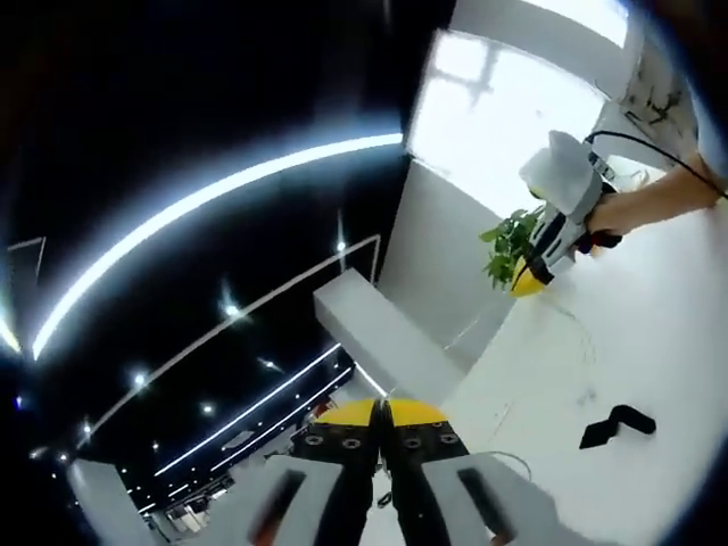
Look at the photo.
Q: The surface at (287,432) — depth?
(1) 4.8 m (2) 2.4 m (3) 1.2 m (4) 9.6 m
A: (1)
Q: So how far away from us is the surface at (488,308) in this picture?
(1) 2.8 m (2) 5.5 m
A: (1)
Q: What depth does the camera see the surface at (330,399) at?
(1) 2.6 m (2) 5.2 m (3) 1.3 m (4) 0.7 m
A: (2)
